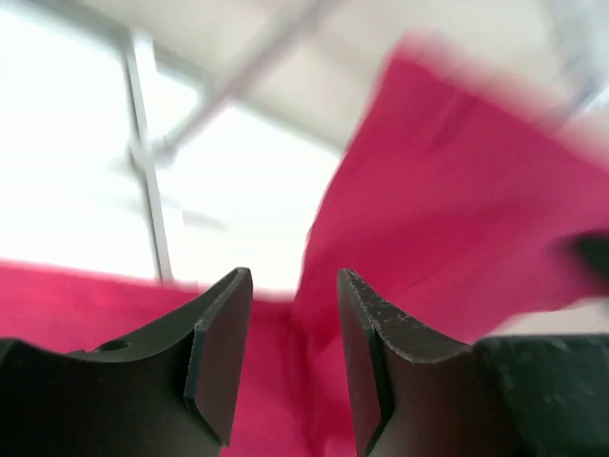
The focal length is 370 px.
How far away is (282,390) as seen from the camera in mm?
443

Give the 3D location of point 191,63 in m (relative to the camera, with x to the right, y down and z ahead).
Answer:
(-0.191, -0.283, 0.614)

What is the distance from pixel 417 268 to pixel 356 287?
141 millimetres

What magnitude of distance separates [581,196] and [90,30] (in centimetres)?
60.8

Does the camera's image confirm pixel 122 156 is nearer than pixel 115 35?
Yes

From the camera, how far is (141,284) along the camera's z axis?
379 millimetres

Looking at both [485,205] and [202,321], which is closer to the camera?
[202,321]

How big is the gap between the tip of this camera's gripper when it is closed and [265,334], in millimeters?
337

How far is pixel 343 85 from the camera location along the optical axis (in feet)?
2.381

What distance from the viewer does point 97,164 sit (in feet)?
1.420

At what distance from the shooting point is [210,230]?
0.516 m

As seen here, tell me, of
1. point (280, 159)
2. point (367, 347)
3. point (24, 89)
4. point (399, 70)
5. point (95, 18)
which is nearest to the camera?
point (367, 347)

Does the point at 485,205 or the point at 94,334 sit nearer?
the point at 485,205

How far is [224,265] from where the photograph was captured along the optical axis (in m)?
0.507

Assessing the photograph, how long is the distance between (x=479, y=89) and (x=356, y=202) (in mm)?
103

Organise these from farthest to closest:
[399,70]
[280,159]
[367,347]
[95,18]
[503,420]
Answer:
[280,159], [95,18], [399,70], [367,347], [503,420]

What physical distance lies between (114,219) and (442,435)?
1.457 feet

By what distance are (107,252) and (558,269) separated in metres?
0.404

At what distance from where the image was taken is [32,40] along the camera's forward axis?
1.447 feet

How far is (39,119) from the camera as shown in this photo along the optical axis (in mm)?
405

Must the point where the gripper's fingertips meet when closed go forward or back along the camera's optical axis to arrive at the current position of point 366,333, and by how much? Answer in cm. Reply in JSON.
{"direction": "back", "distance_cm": 6.9}

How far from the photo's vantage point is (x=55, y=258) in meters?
0.358

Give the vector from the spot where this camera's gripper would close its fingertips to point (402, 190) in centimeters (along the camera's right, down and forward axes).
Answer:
(6.9, -4.4, 9.5)

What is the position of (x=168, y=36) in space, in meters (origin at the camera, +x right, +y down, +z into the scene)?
(-0.211, -0.301, 0.563)

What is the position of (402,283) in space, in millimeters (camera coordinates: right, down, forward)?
(65, 33, 251)

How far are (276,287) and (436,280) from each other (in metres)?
0.352

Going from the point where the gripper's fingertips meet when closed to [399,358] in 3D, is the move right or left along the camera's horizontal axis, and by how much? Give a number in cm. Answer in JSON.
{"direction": "right", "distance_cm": 2.0}
